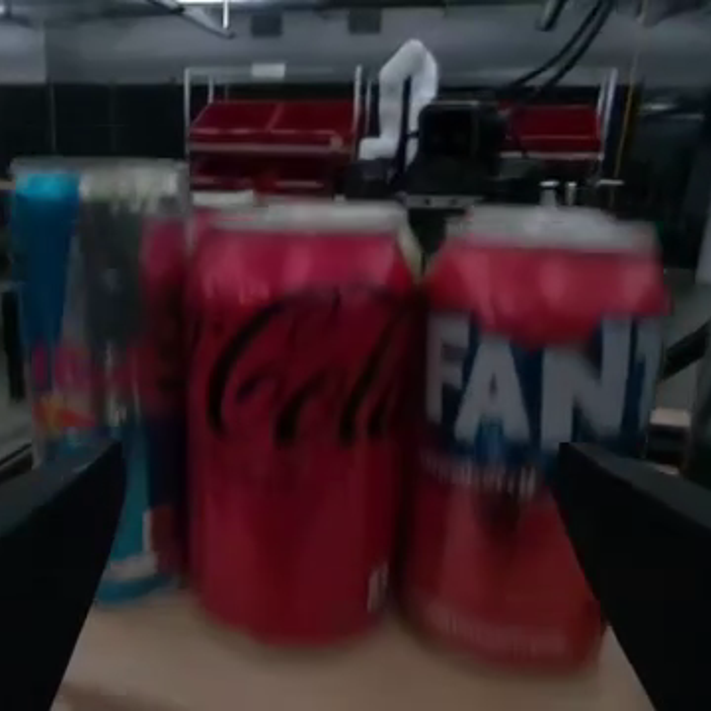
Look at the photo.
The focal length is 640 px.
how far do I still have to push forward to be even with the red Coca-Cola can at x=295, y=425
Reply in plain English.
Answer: The axial distance from the jaws to the red Coca-Cola can at x=295, y=425 is 5.1 cm.
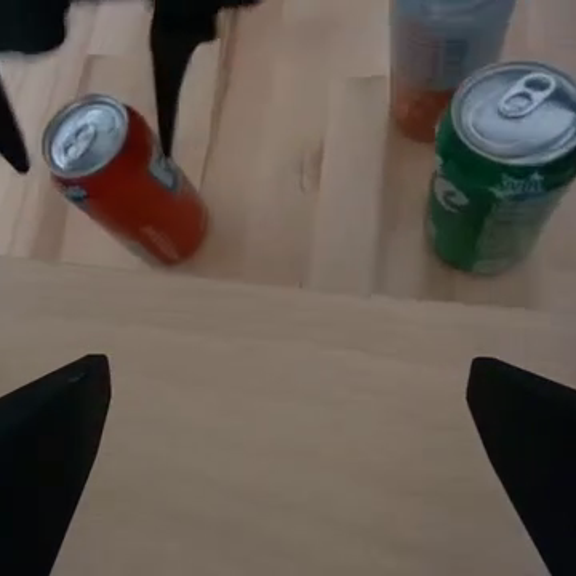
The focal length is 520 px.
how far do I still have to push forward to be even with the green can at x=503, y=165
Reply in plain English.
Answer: The axial distance from the jaws to the green can at x=503, y=165 is 12.6 cm.
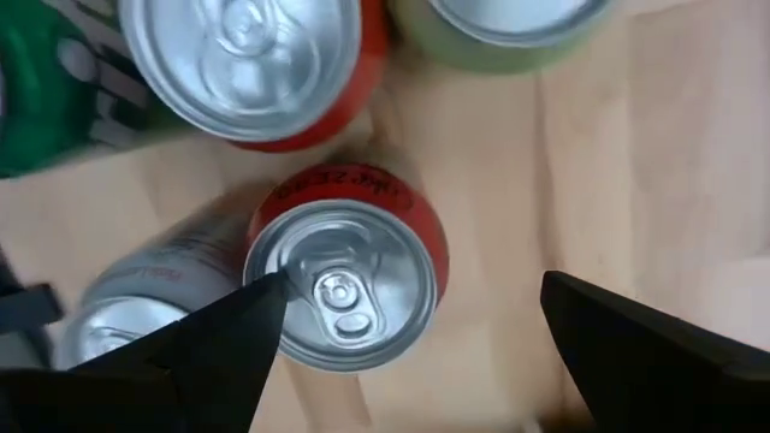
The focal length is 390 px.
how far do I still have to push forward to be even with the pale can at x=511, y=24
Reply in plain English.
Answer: The axial distance from the jaws to the pale can at x=511, y=24 is 0.9 cm.
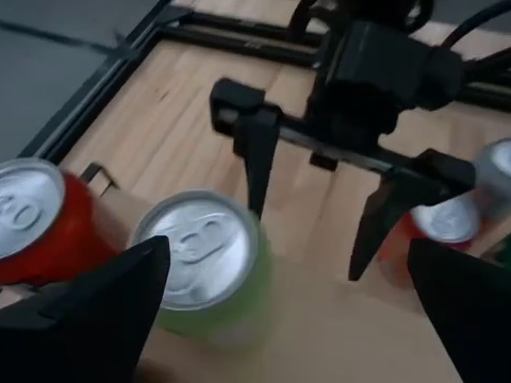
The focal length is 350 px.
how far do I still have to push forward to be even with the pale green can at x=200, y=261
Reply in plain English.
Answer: The axial distance from the jaws to the pale green can at x=200, y=261 is 2.4 cm.
